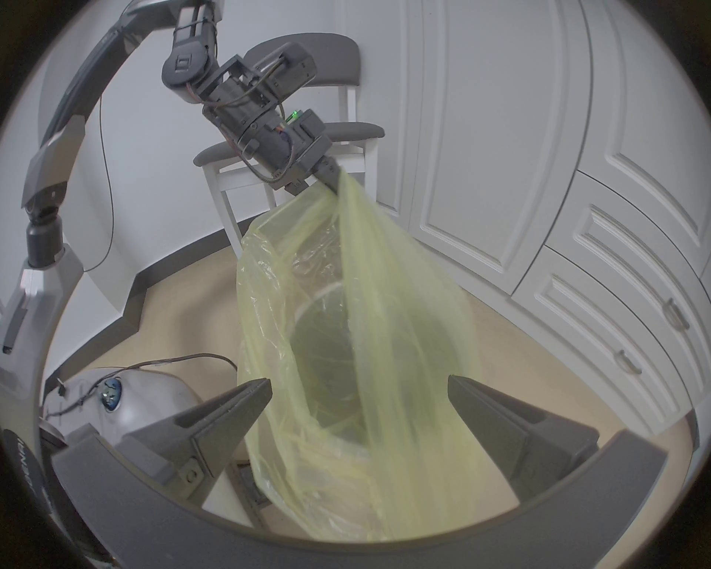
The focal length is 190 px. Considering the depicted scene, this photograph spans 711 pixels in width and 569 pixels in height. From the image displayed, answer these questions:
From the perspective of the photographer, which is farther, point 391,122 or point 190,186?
point 190,186

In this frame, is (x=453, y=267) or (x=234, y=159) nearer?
(x=234, y=159)

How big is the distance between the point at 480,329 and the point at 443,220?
0.339 m

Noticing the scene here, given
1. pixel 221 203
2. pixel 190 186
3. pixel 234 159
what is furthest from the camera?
pixel 190 186

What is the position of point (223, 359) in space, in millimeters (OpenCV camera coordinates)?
(-350, 196, 426)

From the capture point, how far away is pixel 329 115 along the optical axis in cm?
74.5

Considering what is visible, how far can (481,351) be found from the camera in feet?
1.421

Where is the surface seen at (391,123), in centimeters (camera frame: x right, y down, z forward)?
(11.2, -50.6, 48.2)

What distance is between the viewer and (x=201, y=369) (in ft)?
1.311

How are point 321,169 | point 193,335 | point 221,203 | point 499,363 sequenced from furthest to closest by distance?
point 193,335
point 499,363
point 221,203
point 321,169

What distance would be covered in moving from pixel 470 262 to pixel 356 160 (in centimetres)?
42.7

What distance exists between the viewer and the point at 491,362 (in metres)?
0.408

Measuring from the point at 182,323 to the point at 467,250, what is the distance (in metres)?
0.950

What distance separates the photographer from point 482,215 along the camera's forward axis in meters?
0.424

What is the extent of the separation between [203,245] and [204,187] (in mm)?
265

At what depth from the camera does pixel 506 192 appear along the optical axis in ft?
1.137

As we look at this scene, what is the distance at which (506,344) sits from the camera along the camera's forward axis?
1.437ft

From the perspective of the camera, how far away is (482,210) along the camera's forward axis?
1.370 ft

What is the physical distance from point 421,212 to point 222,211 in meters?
0.565

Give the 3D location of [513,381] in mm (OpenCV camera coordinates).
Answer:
(397, 240, 361)

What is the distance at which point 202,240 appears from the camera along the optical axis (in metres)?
0.720

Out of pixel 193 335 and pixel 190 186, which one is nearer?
pixel 193 335

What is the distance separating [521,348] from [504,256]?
0.877 ft
